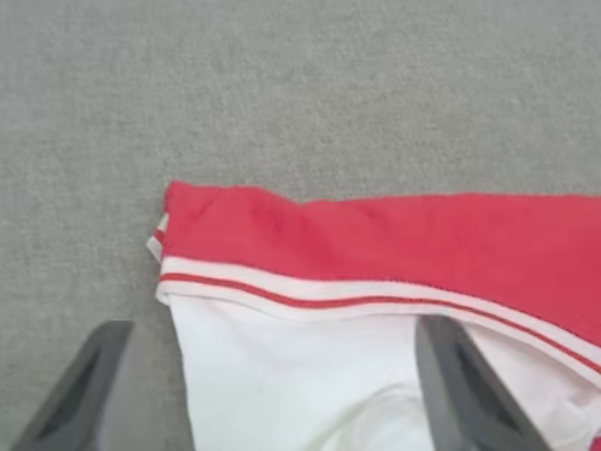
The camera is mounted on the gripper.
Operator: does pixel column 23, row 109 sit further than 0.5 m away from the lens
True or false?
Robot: False.
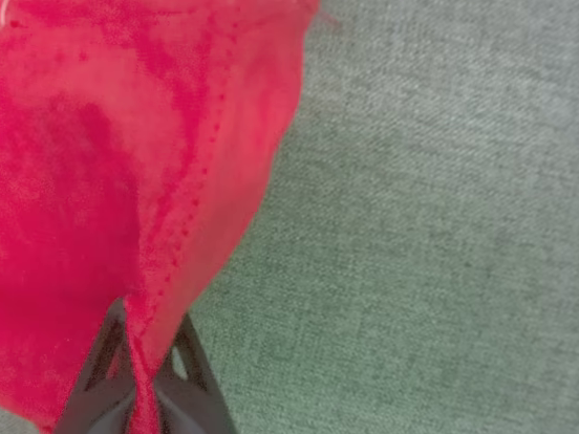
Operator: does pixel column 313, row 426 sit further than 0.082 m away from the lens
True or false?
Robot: True.
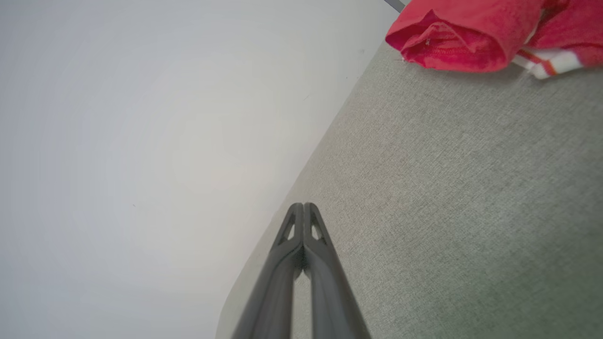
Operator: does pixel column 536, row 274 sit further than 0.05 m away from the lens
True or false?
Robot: True.
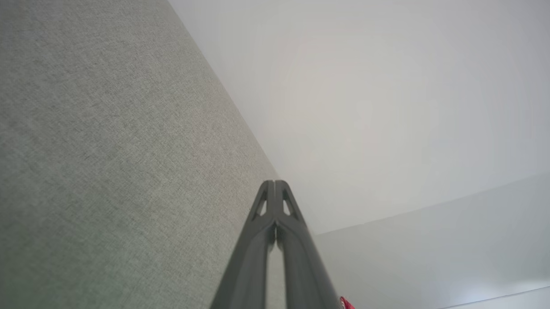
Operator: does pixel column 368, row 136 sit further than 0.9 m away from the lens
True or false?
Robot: False.
